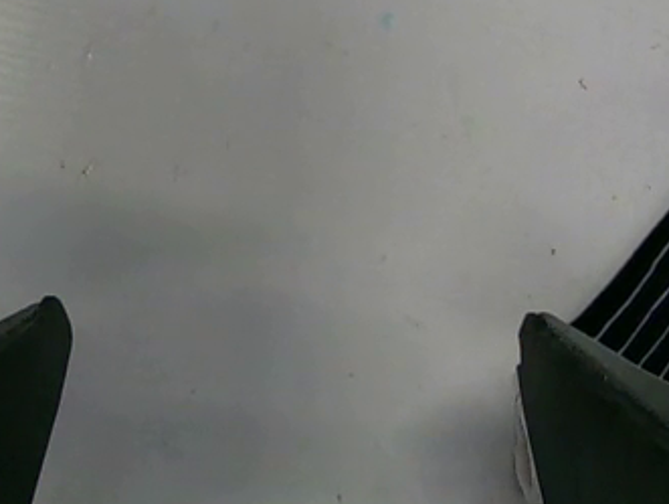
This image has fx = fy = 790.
* **sensor-to-surface at (611,397) distance:** 10 cm
* **the surface at (643,144) z distance from camera:** 37 cm
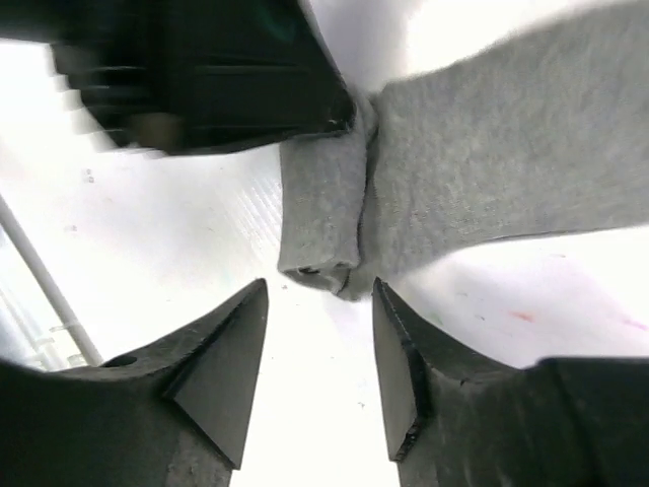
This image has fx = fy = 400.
* **sensor-to-surface at (53,47) distance:** 11 cm
* **the surface at (170,26) z distance from camera:** 9 cm
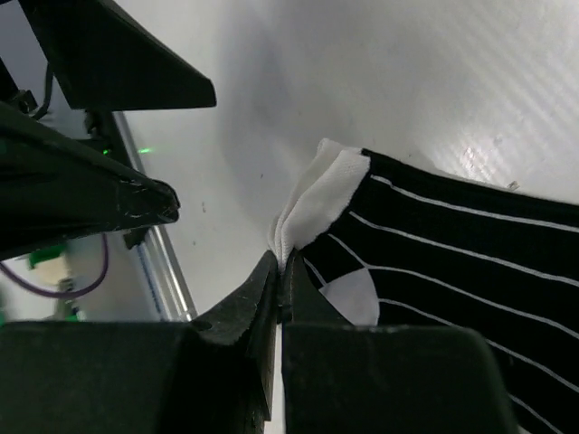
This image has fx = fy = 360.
* **sensor-to-surface at (137,76) distance:** 17 cm
* **the surface at (305,225) z distance from camera:** 14 cm
